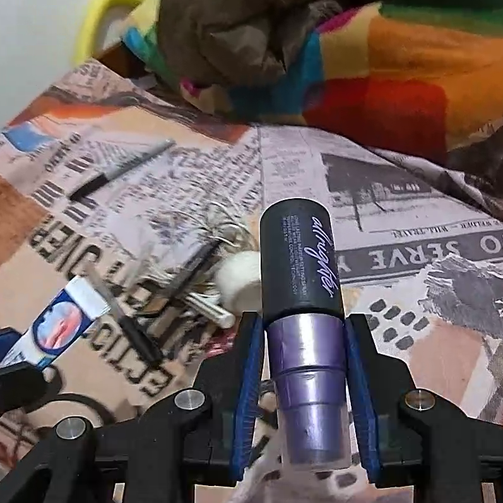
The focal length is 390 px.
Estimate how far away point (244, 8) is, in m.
0.332
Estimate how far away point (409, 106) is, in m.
0.360
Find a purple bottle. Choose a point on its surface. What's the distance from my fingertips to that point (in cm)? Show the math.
Where the fingertips would meet: pixel (301, 338), depth ≈ 12.9 cm
Purple bottle: pixel (303, 310), depth ≈ 11.0 cm
Ahead = object depth − fingertip depth = 11.0 − 12.9 = -1.9 cm
Right of the fingertips ≈ 0.1 cm
Down from the fingertips ≈ -1.4 cm
Distance = √(ahead² + right² + down²) = √((-1.9)² + 0.1² + (-1.4)²) = 2.4 cm
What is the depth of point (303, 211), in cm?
12.9
